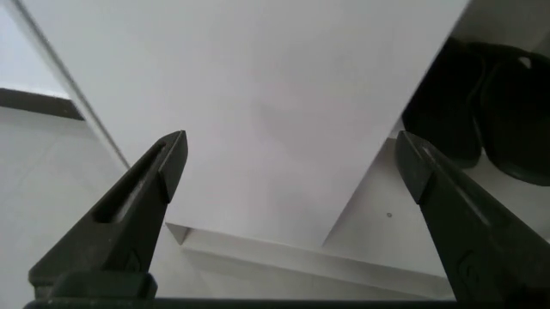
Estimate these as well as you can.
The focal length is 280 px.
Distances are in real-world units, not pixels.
The vector from the point at <459, 263> to the point at <90, 252> has a length of 10cm.
The distance from the camera to the point at <75, 250> is 6cm.
Of the point at <459, 263> and the point at <90, 252>, the more remote from the camera is the point at <459, 263>.
